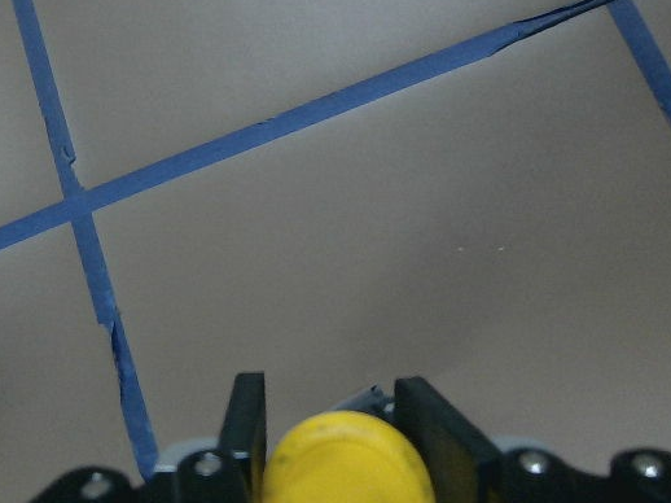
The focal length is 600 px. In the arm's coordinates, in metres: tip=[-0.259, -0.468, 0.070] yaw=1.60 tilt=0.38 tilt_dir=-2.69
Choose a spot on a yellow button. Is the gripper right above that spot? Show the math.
Yellow button: at (343, 456)
Going straight down, the gripper lands at: (331, 409)
Gap right in the image ≈ 0.006 m
Gap up in the image ≈ -0.006 m
Image right, in the arm's axes = (cos(yaw), sin(yaw)) = (cos(1.60), sin(1.60)) = (-0.029, 1.000)
Image up, in the arm's axes = (-sin(yaw), cos(yaw)) = (-1.000, -0.029)
Move = gap right * image right + gap up * image up = 0.006 * (-0.029, 1.000) + (-0.006) * (-1.000, -0.029) = (0.006, 0.006) m
Target = tip + move = (-0.259, -0.468) + (0.006, 0.006) = (-0.253, -0.462) m
Length of the move = sqrt(0.006^2 + 0.006^2) = 0.008 m
Lined up (within 0.02 m)? 0.008 < 0.02, so yes
